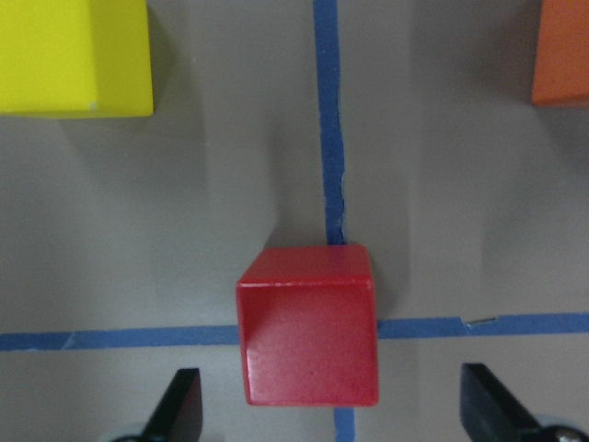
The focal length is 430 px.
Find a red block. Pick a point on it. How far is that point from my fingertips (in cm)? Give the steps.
Where the fingertips would meet: pixel (327, 375), depth ≈ 16.0 cm
Red block: pixel (306, 298), depth ≈ 15.1 cm
Forward = object depth - fingertip depth = 15.1 - 16.0 = -0.9 cm
Right of the fingertips ≈ -0.8 cm
Down from the fingertips ≈ -3.0 cm
Total distance = √(forward² + right² + down²) = √((-0.9)² + (-0.8)² + (-3.0)²) = 3.2 cm
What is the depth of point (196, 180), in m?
0.20
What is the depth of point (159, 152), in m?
0.20
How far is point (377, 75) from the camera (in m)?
0.18
